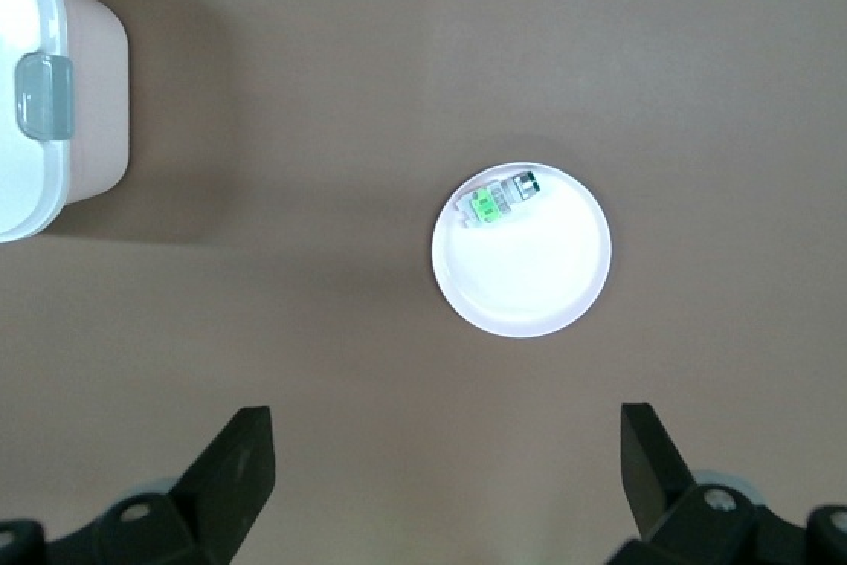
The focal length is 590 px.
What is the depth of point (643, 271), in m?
0.630
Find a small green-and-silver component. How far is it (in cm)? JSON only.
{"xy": [498, 203], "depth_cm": 59.0}
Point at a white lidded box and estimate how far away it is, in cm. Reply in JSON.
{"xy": [28, 124], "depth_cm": 45.1}
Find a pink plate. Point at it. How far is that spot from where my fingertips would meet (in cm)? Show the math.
Where the fingertips would meet: at (446, 416), depth ≈ 16.4 cm
Pink plate: at (524, 281), depth ≈ 62.8 cm
Forward = object depth - fingertip depth = 62.8 - 16.4 = 46.4 cm
Right of the fingertips ≈ 5.2 cm
Down from the fingertips ≈ 2.6 cm
Straight-line distance = sqrt(forward^2 + right^2 + down^2) = sqrt(46.4^2 + 5.2^2 + 2.6^2) = 46.8 cm
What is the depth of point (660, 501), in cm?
11.4
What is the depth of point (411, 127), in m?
0.608
